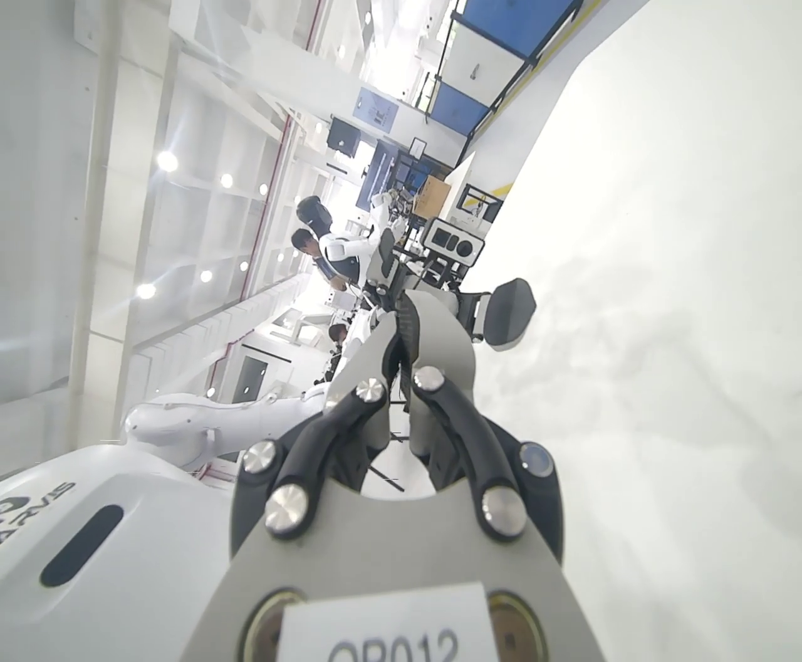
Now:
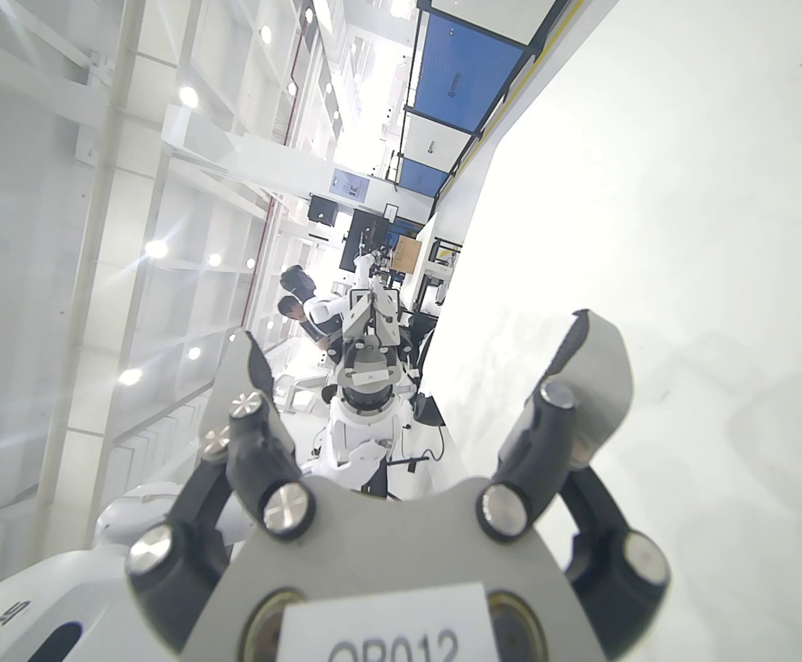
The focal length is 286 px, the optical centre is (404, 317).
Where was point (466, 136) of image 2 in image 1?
[518, 62]
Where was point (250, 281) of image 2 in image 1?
[262, 209]
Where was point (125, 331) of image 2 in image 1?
[138, 246]
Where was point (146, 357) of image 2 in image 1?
[160, 273]
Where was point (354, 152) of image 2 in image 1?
[383, 69]
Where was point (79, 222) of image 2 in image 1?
[85, 120]
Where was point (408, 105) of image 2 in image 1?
[457, 12]
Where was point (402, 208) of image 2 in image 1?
[431, 145]
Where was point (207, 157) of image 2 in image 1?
[220, 56]
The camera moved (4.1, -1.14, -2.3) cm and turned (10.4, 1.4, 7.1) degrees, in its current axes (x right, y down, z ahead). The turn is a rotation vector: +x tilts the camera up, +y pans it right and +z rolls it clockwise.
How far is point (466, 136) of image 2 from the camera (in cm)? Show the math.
Same point in image 1: (518, 62)
Lens distortion: small
Corrected for the turn = (518, 62) rotated by (-10.4, -1.4, -7.1) degrees = (471, 135)
Parallax in x = 471 - 466 = 5 px, too small to triangulate
Depth by eye ≈ 360.2 cm
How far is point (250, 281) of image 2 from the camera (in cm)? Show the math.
Same point in image 1: (262, 209)
Lens distortion: small
Corrected for the turn = (262, 209) rotated by (-10.4, -1.4, -7.1) degrees = (251, 282)
Parallax in x = 251 - 250 = 1 px, too small to triangulate
Depth by eye ≈ 564.2 cm
